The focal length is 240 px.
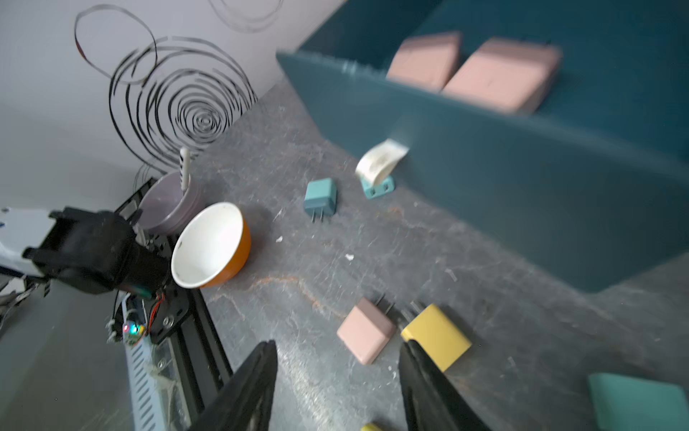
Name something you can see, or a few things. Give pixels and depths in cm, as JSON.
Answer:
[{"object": "yellow plug", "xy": [436, 336], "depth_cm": 20.8}]

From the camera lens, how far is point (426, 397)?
71 millimetres

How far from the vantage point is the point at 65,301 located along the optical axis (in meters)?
0.473

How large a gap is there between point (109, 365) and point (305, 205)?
367mm

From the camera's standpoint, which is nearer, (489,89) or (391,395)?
(489,89)

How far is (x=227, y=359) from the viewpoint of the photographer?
0.989ft

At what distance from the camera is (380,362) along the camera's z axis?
0.238 meters

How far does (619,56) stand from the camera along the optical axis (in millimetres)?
130

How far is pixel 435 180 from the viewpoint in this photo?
0.120m

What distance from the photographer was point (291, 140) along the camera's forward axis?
472mm

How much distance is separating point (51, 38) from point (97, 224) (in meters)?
0.364

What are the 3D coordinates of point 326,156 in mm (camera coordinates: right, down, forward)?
(-19, -93, 413)

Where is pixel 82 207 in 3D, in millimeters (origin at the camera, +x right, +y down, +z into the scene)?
(-578, -15, 546)

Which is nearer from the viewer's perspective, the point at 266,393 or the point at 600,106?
the point at 266,393

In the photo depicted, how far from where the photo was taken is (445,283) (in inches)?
9.89

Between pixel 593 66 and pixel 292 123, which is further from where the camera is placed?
pixel 292 123

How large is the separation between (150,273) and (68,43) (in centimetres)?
42.0

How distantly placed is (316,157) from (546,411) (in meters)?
0.386
